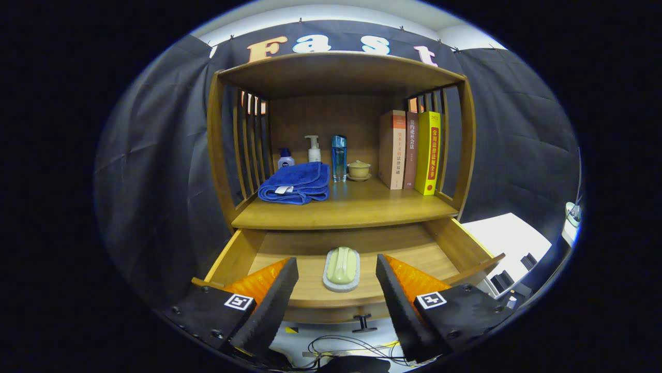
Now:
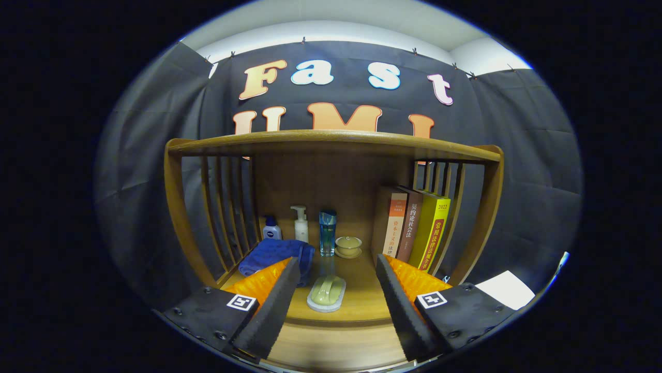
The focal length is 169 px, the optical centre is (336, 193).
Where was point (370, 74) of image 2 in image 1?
[363, 44]
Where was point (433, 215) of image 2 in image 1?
[429, 124]
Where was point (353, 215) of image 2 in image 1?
[360, 142]
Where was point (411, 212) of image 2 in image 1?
[410, 126]
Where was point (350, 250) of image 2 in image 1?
[361, 170]
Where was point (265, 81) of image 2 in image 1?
[268, 52]
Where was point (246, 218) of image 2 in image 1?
[263, 153]
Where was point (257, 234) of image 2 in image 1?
[272, 168]
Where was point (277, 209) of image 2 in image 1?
[291, 143]
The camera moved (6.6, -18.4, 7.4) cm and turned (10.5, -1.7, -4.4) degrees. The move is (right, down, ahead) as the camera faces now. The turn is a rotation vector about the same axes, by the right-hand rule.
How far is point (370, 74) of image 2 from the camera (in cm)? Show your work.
In image 1: (363, 44)
Lens distortion: too large to triangulate
Estimated depth ≈ 63.7 cm
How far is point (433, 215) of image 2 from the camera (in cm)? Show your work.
In image 1: (429, 124)
Lens distortion: too large to triangulate
Estimated depth ≈ 33.3 cm
